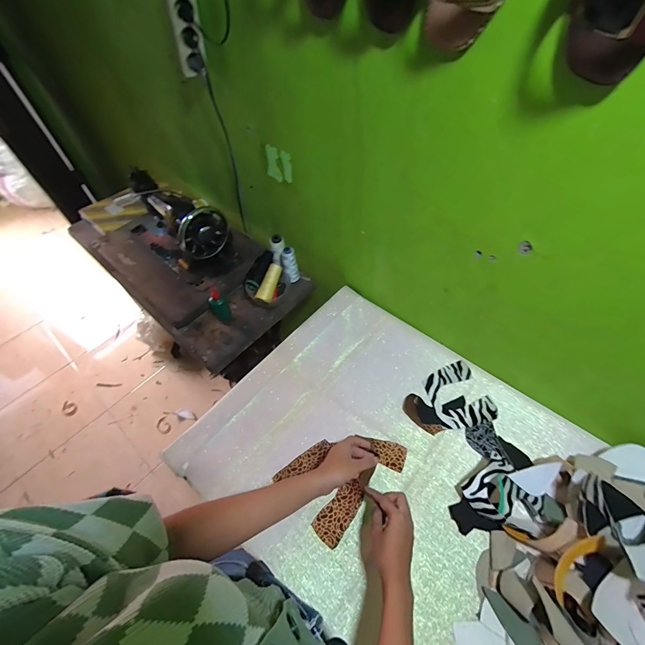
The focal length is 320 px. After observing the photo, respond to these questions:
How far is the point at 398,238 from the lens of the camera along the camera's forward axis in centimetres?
68.4

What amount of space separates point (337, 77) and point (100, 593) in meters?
0.70

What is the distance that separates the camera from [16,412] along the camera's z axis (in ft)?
4.80

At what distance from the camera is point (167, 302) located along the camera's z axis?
94.5 cm

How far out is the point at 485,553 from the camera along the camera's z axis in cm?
55.8

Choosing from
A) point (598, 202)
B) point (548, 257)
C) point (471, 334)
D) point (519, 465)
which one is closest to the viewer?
point (598, 202)

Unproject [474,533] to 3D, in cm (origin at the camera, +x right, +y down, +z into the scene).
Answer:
(27.4, 37.9, 57.8)

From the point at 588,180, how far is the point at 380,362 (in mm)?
509

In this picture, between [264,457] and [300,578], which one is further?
[264,457]

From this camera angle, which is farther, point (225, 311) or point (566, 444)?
point (225, 311)

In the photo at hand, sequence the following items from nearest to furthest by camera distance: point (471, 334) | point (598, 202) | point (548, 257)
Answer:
point (598, 202)
point (548, 257)
point (471, 334)

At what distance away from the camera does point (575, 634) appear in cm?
43.3

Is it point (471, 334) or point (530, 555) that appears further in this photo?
point (471, 334)

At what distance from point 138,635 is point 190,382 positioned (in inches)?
58.82

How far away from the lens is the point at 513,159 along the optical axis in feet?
1.47

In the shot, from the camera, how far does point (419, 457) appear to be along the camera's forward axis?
65.3cm

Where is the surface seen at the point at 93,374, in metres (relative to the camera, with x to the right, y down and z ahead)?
(-1.152, 0.261, 1.618)

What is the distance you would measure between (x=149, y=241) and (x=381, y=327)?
0.79 m

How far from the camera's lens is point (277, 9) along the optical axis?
53.4cm

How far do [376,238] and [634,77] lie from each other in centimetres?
45.8

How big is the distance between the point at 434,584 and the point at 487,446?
26.7cm

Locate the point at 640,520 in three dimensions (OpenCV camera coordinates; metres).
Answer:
(0.523, 0.326, 0.528)

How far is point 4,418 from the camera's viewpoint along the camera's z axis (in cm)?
143.4
